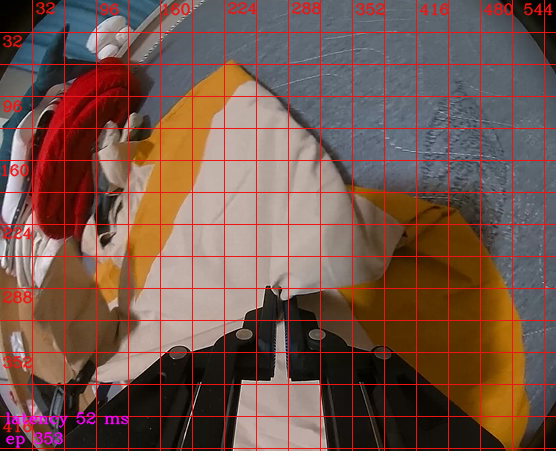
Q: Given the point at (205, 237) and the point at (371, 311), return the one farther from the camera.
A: the point at (205, 237)
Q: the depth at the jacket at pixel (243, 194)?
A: about 13.7 cm
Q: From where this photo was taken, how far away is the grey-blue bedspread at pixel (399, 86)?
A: about 11.7 cm
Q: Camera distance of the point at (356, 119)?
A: about 13.4 cm
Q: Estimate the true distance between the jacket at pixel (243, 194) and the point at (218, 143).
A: about 5.1 cm
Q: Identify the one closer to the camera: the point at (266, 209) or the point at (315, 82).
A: the point at (266, 209)
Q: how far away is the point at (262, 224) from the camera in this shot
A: about 12.8 cm
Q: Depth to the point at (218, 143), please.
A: about 15.0 cm
